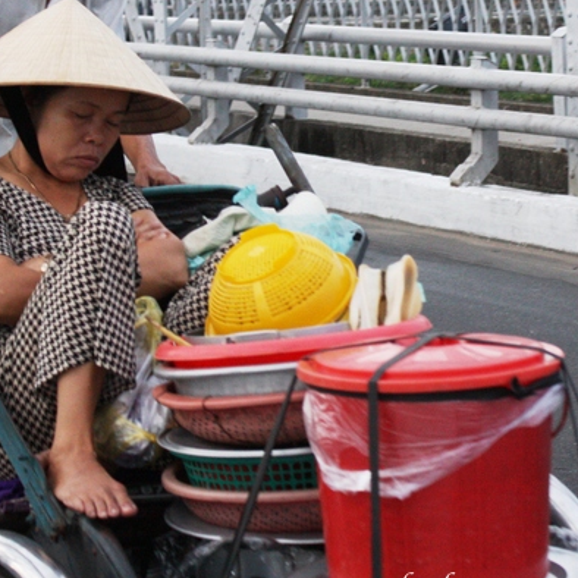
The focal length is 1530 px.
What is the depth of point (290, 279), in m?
2.754
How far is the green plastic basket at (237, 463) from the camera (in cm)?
253.7
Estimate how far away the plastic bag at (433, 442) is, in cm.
223.2
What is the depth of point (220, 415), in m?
2.527
